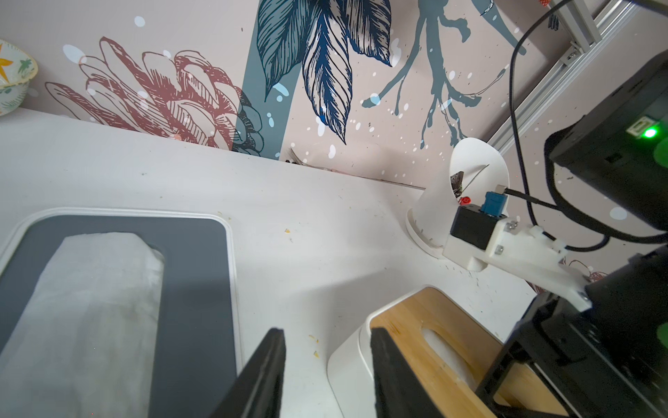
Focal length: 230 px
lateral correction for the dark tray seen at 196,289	left: 12.4 cm
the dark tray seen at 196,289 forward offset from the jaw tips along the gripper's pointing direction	9.8 cm
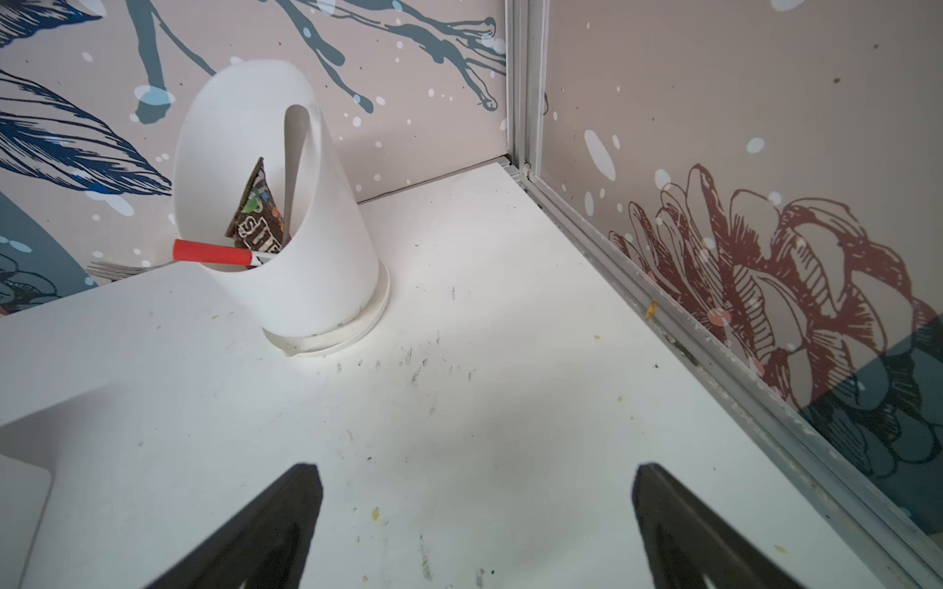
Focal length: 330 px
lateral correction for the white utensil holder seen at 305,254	left: 11.3 cm
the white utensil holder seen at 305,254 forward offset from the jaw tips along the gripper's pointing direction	14.6 cm
